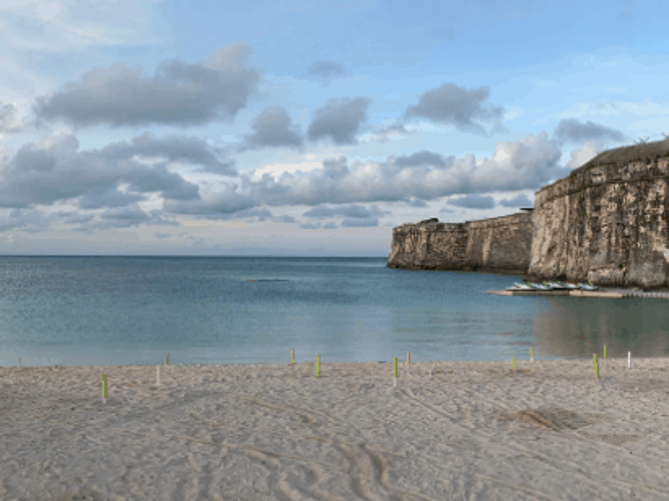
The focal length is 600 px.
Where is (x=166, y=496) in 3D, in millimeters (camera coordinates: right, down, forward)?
(-2040, 2992, 7357)

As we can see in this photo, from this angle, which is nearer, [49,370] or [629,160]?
[49,370]

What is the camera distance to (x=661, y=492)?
775 centimetres

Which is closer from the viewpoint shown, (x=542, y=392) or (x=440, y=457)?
(x=440, y=457)

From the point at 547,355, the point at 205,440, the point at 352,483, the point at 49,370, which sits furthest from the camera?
the point at 547,355

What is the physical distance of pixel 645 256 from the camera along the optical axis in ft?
211

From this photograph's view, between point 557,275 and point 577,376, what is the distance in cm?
6608

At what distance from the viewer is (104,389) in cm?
1285

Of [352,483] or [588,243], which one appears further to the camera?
[588,243]

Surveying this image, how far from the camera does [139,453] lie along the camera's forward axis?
899cm

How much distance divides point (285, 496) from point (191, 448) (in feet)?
8.03

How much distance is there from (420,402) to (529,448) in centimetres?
366

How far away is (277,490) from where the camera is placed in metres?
7.68

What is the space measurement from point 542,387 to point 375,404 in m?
4.65

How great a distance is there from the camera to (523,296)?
65740mm

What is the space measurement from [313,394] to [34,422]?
19.2 feet

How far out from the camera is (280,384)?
15.4 metres

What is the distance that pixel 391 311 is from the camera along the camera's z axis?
159ft

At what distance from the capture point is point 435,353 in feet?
85.2

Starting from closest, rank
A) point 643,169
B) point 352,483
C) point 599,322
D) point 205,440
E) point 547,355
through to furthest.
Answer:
point 352,483 < point 205,440 < point 547,355 < point 599,322 < point 643,169

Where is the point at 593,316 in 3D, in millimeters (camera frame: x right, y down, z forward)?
(18669, 4736, 43859)

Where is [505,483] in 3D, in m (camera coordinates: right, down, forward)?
(2.24, 3.05, 8.02)

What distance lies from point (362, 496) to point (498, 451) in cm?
290
